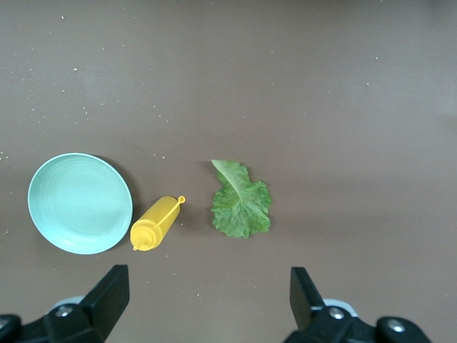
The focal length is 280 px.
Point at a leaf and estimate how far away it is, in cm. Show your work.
Pixel: (241, 203)
Endpoints: (240, 237), (241, 165)
Apparent size = √((241 − 240)² + (237 − 165)²) = 72 px
True size ≈ 14.1 cm
Distance = focal length × true size / apparent size = 280 × 14.1 / 72 = 54.8 cm
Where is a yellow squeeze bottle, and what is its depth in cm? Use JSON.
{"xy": [150, 229], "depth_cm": 39.1}
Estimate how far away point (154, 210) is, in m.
0.446
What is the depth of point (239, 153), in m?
0.523
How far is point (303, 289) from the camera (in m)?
0.123
